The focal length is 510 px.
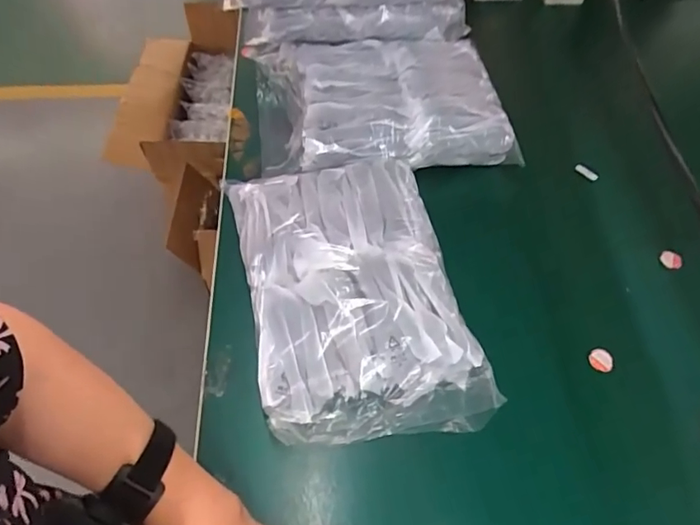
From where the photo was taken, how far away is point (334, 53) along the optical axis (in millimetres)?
693

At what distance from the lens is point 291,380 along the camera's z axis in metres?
0.48

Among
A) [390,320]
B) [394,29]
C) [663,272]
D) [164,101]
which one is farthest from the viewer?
[164,101]

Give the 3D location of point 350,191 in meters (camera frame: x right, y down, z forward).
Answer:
(0.000, -0.079, 0.571)

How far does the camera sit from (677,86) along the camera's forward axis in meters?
1.04

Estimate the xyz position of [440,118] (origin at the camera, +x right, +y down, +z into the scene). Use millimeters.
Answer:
(111, -176, 630)

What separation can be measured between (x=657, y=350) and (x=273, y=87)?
0.59 metres

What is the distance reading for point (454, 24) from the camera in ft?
2.32

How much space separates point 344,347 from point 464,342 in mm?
110

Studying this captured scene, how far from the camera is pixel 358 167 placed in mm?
604

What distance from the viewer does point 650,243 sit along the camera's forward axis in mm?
620

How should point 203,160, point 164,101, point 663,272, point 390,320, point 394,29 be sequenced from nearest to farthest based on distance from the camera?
point 390,320 → point 663,272 → point 394,29 → point 203,160 → point 164,101

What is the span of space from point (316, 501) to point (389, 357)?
144 millimetres

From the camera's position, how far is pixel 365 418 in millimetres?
438

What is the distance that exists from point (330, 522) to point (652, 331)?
39.8 cm

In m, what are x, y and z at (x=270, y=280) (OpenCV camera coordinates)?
(-0.081, 0.018, 0.521)

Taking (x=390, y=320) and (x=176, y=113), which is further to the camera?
(x=176, y=113)

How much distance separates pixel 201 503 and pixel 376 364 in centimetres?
17.8

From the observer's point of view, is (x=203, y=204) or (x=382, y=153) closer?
(x=382, y=153)

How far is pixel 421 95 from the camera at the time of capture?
0.65 meters

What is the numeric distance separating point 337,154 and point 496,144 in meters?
0.20

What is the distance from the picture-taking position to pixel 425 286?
1.657ft
